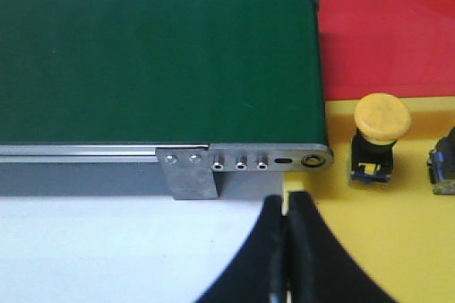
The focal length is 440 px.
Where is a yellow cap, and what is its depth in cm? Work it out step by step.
Location: (382, 118)
Endpoints: (365, 96), (398, 138)
Size in pixels = sqrt((398 - 365)^2 + (138 - 96)^2) = 53 px
True size: about 3.6 cm
Distance = focal length * true size / size in pixels = 440 * 3.6 / 53 = 29.9 cm
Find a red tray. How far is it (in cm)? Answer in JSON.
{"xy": [436, 10], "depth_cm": 46.9}
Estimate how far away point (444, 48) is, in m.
0.434
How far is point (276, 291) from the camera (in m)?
0.071
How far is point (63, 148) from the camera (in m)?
0.280
